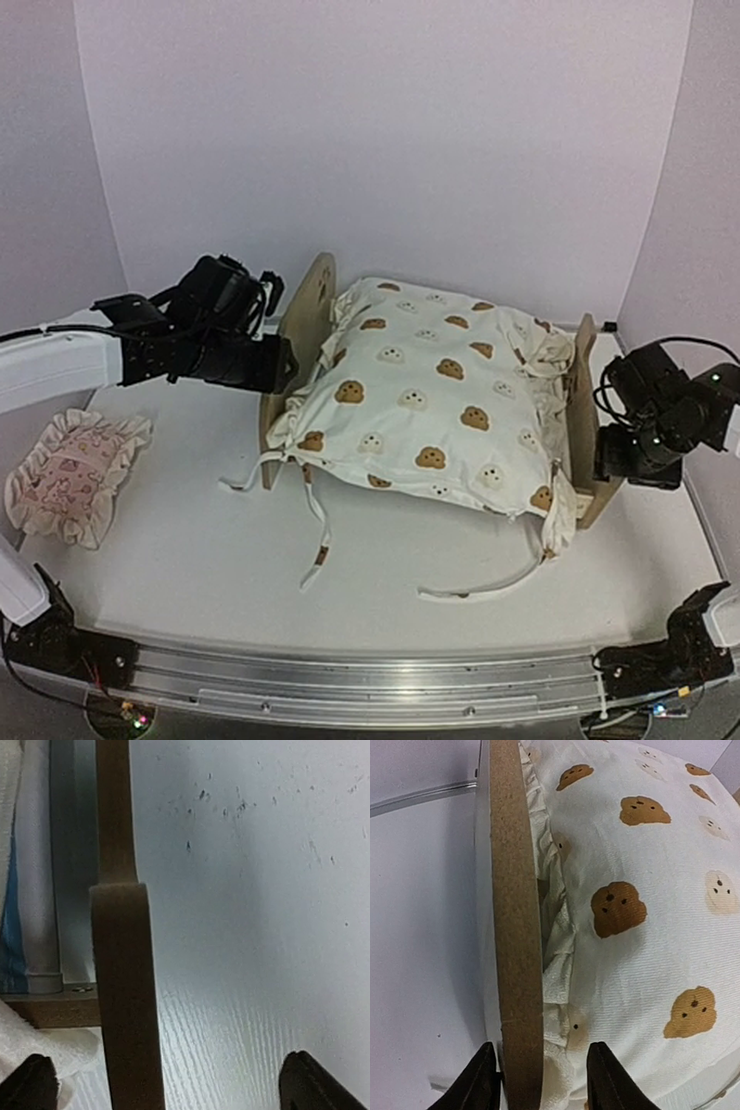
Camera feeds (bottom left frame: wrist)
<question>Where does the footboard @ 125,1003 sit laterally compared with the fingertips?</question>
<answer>left: 0.5 inches</answer>
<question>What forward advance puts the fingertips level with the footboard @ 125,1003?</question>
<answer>0.8 inches</answer>
